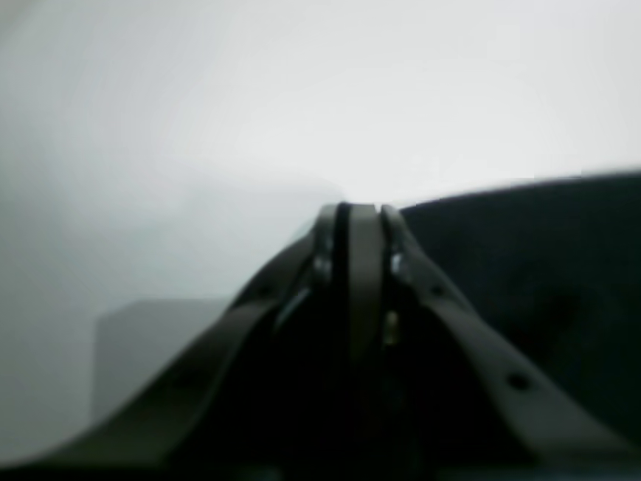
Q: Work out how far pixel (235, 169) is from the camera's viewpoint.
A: 5.5 inches
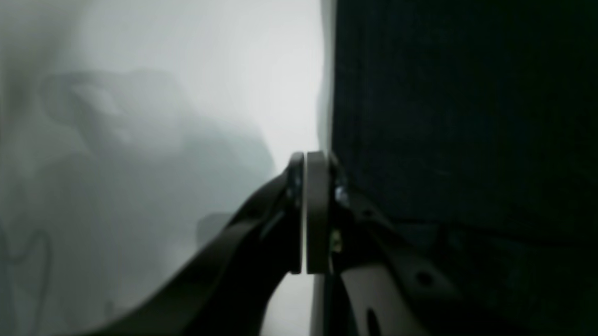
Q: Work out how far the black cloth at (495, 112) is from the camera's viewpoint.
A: 5.8 inches
